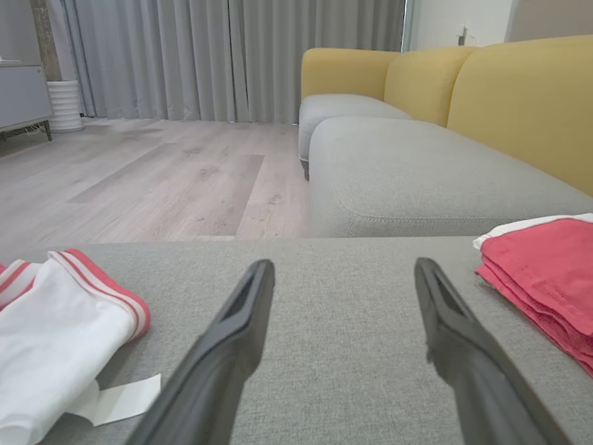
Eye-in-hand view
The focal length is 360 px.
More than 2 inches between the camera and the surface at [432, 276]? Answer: yes
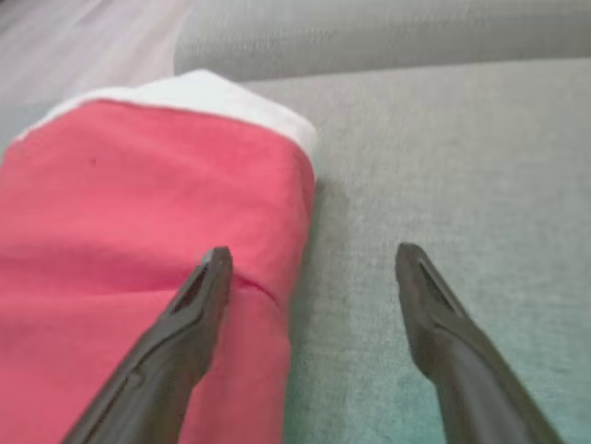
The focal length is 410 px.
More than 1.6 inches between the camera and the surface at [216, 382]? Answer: yes
